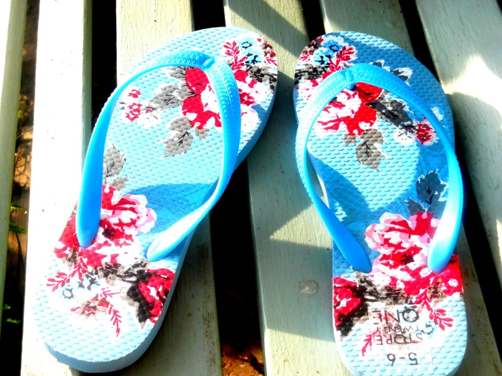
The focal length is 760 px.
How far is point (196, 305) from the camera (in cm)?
47.4
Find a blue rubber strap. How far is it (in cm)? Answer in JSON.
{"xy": [411, 98], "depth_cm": 45.7}
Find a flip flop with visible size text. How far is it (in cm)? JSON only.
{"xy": [151, 191], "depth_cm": 50.2}
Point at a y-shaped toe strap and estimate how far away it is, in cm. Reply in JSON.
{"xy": [98, 142], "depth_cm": 47.8}
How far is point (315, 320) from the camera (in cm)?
46.7
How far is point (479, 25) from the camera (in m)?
0.559
